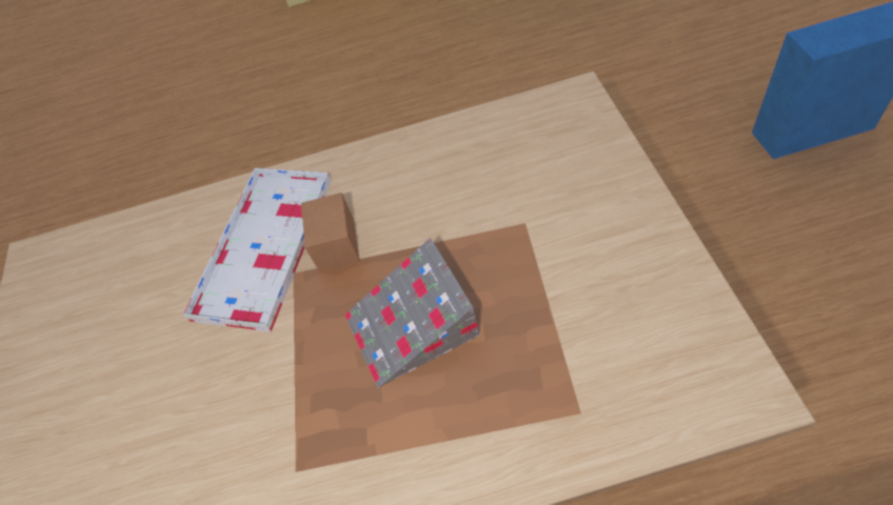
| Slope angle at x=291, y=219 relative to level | 0° |
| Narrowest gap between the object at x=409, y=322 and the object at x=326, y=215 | 0.087 m |
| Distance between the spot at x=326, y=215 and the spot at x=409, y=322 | 0.255 m |
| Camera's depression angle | 55° |
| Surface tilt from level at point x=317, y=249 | 89° |
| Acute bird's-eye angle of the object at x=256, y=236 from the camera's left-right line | 78° |
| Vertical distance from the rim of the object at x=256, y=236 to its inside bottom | 0.024 m |
